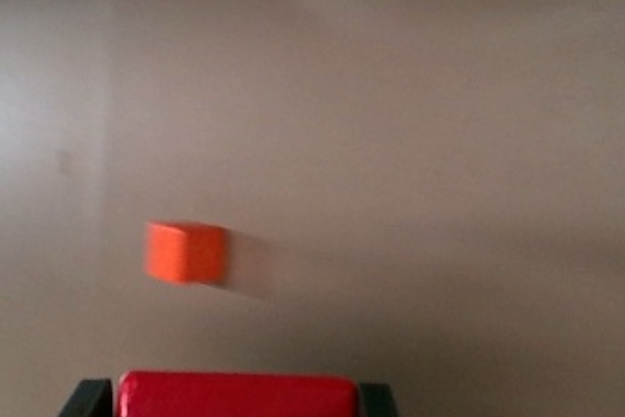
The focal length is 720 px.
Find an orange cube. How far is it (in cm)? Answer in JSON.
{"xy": [185, 251], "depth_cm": 63.5}
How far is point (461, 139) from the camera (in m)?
0.484
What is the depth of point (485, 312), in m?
0.467
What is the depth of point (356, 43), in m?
0.553
